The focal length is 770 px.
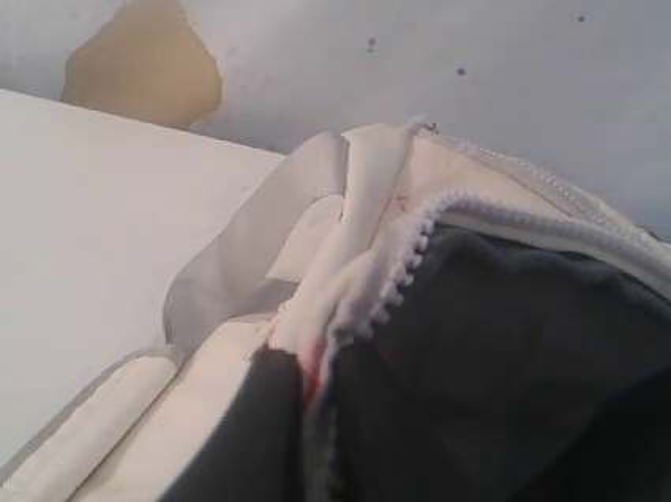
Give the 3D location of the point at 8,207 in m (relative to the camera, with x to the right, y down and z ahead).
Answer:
(-0.216, -0.029, 0.506)

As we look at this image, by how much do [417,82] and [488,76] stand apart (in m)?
0.054

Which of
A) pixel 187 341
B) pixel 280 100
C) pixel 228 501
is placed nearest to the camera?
pixel 228 501

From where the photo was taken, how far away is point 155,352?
1.424 ft

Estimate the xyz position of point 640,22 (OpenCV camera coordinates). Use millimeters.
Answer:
(219, -165, 562)

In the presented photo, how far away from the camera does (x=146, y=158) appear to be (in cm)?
58.4

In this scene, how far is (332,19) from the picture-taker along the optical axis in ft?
1.806

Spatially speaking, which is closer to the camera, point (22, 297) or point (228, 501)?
point (228, 501)

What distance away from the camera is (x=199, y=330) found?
1.454 ft

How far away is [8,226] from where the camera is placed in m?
0.494

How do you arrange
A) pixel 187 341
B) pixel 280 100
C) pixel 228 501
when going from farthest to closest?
pixel 280 100
pixel 187 341
pixel 228 501

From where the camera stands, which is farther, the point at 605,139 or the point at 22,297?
the point at 605,139

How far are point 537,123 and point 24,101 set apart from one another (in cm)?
40.5

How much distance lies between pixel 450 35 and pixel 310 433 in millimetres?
511

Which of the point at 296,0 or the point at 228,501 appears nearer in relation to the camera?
the point at 228,501

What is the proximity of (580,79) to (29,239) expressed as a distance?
0.418 metres

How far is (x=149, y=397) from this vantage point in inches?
16.42

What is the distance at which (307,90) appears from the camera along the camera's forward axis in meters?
0.600

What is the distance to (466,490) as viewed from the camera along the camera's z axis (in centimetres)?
8.1

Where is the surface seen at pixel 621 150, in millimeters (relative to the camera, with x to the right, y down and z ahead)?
(236, -84, 654)

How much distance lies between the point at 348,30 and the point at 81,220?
23.2cm

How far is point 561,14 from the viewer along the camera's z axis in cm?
55.4

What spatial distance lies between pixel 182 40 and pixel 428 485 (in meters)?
0.529
